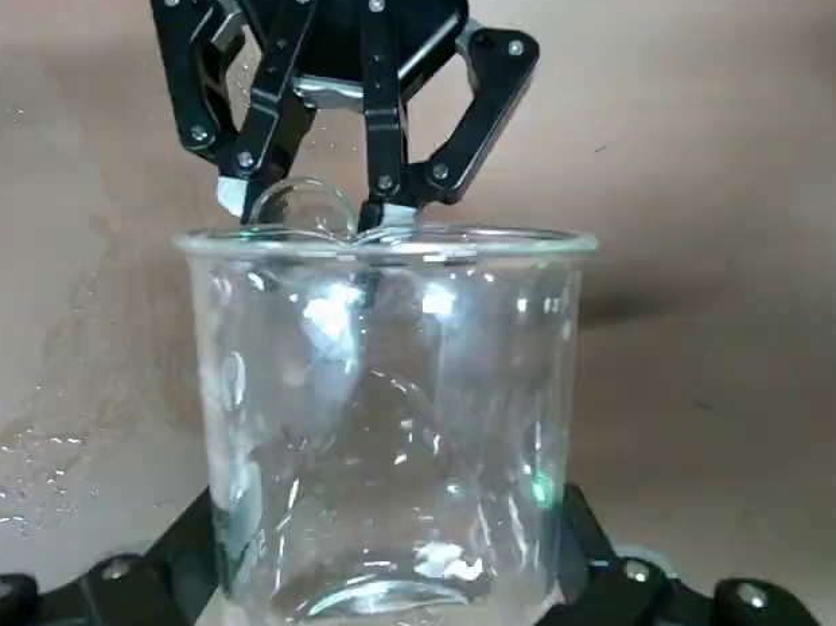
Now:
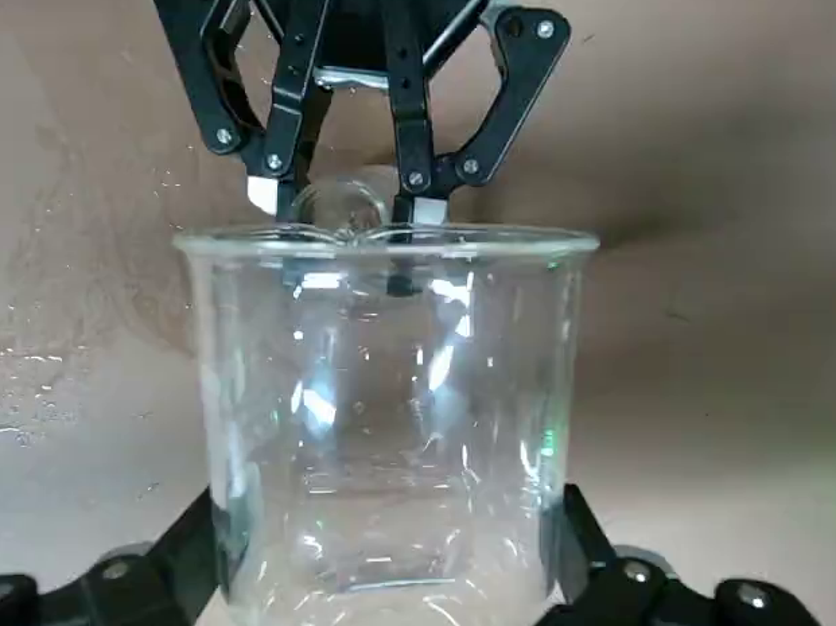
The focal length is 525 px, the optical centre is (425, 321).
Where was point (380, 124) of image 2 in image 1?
hidden
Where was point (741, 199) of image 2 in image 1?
[751, 293]
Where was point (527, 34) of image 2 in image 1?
moved
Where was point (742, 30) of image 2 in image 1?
[734, 145]
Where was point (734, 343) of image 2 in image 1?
[761, 435]
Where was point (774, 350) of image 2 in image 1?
[803, 442]
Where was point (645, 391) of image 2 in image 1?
[676, 484]
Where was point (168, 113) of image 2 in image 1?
[215, 206]
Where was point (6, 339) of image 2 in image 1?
[26, 420]
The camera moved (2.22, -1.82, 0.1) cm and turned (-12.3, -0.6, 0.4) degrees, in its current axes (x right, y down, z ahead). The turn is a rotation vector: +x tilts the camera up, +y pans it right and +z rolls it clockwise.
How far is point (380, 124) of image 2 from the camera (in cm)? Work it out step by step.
In image 1: hidden, so can't triangulate
Depth by eye ≈ 33.8 cm
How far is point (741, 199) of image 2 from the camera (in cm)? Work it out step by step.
In image 1: (751, 293)
Lens distortion: small
With the camera's turn undone = (751, 293) rotated by (12.3, 0.6, -0.4) degrees = (770, 174)
Disparity in x = 770 - 741 = 29 px
Pixels from centre = 770 - 425 = 345 px
Depth = (focal length × move right - pixels from centre × move ahead) / disparity = (525 × 2.22 - 345 × 0.1) / 29 = (1165.5 - 34.5) / 29 = 1131 / 29 = 39.0 cm
